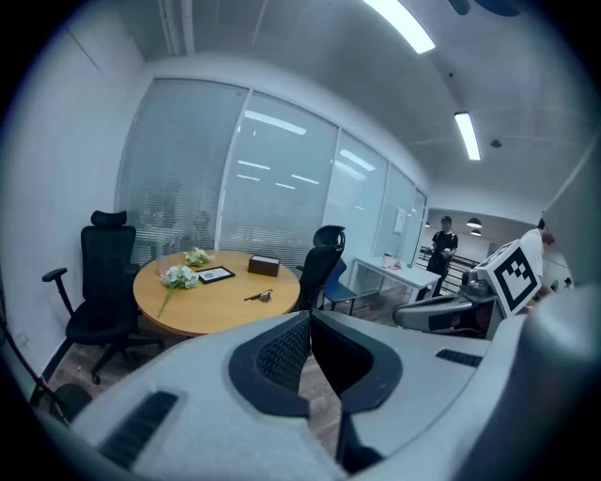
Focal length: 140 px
Please report the distance between the lens and point (419, 278). I need it in centimeters. Number only.
138
Please report the distance between the lens and point (248, 141). I need it in centimeters. Number only.
112
Please report the distance between the lens and point (371, 266). I need it in centimeters. Number only.
174
